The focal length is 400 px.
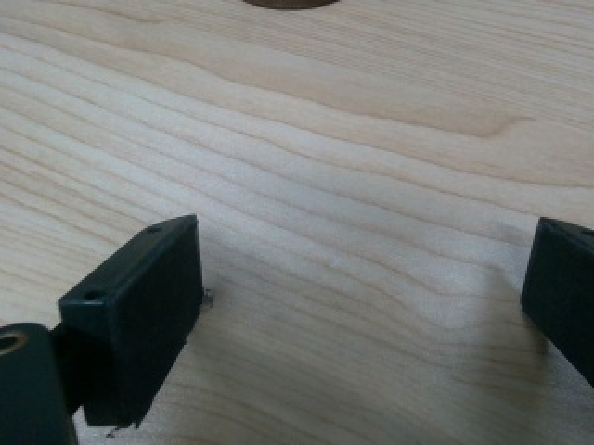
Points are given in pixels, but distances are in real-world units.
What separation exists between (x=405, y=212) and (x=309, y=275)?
1.29 inches

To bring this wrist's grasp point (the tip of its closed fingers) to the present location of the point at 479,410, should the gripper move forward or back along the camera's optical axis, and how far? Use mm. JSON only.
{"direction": "back", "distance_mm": 23}

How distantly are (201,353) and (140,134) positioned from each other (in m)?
0.07

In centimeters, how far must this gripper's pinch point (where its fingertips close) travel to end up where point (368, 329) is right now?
2.2

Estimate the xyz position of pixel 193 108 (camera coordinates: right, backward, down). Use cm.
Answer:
(-3.4, -13.4, -3.7)

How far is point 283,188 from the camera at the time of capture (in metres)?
0.12

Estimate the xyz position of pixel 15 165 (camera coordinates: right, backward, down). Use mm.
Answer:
(-86, -128, -17)

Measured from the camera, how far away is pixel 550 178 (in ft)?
0.37

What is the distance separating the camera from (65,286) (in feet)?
0.36

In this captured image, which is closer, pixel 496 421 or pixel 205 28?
pixel 496 421

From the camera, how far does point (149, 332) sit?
0.07 metres

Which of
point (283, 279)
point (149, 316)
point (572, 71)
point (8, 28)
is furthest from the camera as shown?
point (8, 28)

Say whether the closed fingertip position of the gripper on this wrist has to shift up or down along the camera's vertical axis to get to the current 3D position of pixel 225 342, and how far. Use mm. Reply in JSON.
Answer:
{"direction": "down", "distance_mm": 21}

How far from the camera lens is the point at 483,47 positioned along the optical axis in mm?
140

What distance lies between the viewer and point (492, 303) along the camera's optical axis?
9.9cm

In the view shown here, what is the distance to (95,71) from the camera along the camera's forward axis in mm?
145

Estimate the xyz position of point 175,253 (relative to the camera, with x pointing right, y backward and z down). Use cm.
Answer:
(-2.3, -8.0, 0.6)

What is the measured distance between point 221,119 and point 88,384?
0.293 ft

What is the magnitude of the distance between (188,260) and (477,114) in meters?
0.10

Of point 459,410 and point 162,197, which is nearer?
point 459,410

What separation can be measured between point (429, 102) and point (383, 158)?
2.8 cm

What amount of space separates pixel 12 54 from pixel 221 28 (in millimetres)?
76

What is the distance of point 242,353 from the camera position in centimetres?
9.8

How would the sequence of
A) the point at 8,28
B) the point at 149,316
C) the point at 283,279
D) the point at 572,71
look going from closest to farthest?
the point at 149,316
the point at 283,279
the point at 572,71
the point at 8,28

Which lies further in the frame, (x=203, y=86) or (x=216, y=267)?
(x=203, y=86)

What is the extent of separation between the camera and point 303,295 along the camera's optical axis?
4.06 inches

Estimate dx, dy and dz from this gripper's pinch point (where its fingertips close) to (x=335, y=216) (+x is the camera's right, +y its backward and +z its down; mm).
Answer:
(-5, -1, -10)
